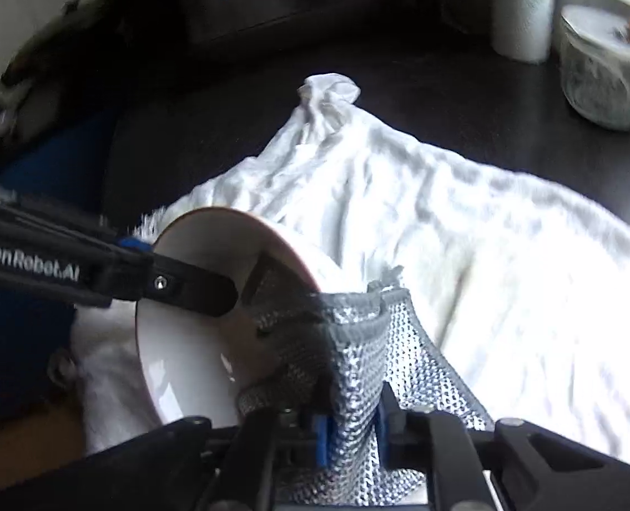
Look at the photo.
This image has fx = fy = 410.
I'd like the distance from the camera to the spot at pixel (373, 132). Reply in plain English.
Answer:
The spot at pixel (373, 132) lies at roughly 31.3 cm from the camera.
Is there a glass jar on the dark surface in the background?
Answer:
Yes, there is a glass jar on the dark surface.
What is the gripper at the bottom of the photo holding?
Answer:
It is holding a silvery mesh cloth with a grey edge.
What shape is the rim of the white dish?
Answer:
Round
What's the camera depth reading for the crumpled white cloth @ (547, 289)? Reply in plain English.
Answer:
By my estimate, the crumpled white cloth @ (547, 289) is 19.7 cm from the camera.
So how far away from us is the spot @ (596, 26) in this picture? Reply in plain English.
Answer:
The image puts the spot @ (596, 26) at a depth of 24.9 cm.
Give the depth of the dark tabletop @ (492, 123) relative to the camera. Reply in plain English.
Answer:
The distance from the camera to the dark tabletop @ (492, 123) comes out to 30.6 cm.
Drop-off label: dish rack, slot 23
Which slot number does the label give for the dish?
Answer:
The label gives slot 23.
